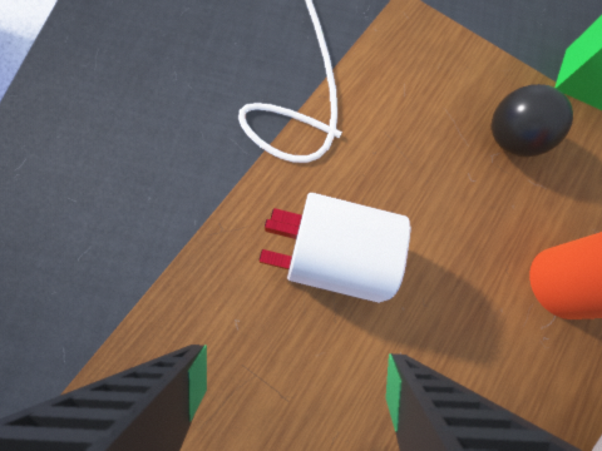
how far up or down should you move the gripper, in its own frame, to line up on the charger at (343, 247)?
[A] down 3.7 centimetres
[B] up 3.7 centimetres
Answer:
[B] up 3.7 centimetres
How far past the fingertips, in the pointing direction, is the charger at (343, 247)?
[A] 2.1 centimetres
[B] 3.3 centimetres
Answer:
[B] 3.3 centimetres
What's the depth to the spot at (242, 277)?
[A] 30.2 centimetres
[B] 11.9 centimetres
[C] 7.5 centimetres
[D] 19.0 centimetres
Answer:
[D] 19.0 centimetres
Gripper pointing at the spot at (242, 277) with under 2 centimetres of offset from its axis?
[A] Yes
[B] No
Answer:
[B] No
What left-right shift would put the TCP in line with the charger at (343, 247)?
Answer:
Right 1.8 centimetres.
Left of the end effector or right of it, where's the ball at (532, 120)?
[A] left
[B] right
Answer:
[B] right
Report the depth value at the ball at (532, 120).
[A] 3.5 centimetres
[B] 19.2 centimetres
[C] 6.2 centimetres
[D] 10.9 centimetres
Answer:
[B] 19.2 centimetres
